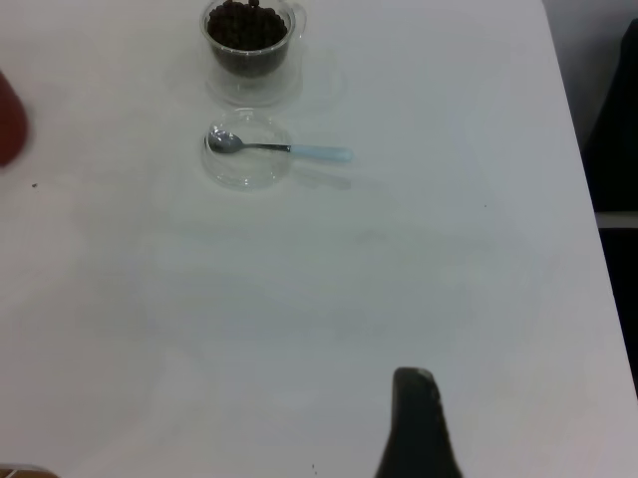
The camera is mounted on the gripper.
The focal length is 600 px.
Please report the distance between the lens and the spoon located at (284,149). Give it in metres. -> Around 0.583 metres.
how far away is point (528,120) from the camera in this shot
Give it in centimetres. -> It's roughly 61.8 centimetres from the lens.
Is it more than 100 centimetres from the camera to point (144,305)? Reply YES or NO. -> NO
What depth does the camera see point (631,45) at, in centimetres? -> I'd say 77.8 centimetres.
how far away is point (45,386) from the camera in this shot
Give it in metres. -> Looks like 0.459 metres.
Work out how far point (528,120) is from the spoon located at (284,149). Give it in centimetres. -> Roughly 25.1 centimetres in a straight line.
